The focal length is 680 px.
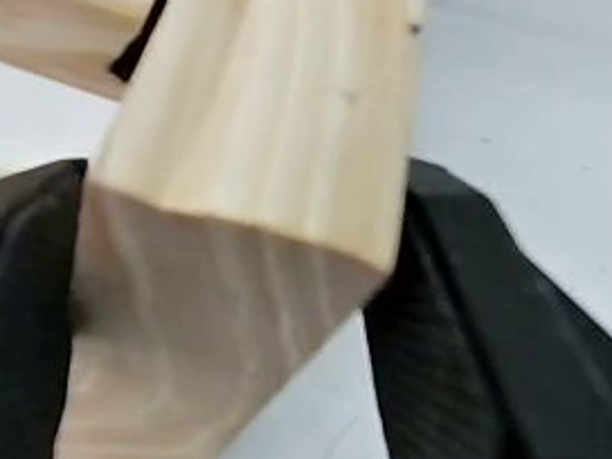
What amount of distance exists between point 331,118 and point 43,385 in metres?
0.05

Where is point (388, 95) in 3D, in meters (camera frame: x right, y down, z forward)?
(0.009, -0.014, 0.073)

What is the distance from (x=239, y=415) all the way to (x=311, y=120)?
4.7 centimetres

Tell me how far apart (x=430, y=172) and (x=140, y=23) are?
4.3cm

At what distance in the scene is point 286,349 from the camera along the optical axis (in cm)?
8.0

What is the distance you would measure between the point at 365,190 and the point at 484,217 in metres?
0.02

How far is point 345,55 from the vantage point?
74mm

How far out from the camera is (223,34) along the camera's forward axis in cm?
7.1

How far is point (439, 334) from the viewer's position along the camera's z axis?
78mm

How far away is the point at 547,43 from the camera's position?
0.961 ft

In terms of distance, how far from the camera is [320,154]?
68mm

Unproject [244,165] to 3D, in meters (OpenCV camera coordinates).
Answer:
(-0.006, -0.006, 0.065)

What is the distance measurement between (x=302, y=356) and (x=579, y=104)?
22.9cm

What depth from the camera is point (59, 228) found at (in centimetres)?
8.4

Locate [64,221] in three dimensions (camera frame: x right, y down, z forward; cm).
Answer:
(-3.1, -0.1, 8.5)

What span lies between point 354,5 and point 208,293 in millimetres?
36

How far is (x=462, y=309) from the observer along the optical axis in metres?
0.07

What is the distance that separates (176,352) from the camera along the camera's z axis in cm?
8.5
